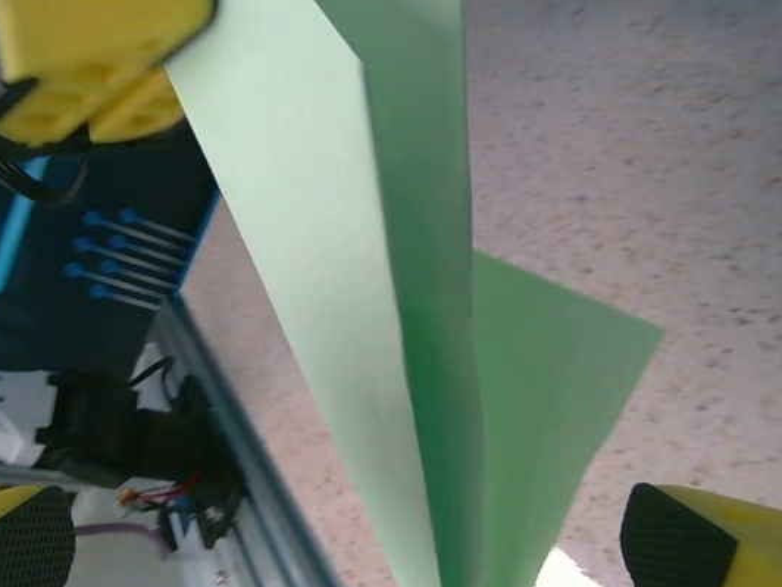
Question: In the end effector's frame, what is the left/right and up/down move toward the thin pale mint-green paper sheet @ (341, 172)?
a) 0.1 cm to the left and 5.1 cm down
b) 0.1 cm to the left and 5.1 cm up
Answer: b)

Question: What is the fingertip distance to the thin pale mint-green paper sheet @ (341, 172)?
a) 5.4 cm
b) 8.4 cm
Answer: a)

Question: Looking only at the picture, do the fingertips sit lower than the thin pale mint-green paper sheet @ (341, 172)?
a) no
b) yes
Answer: b)

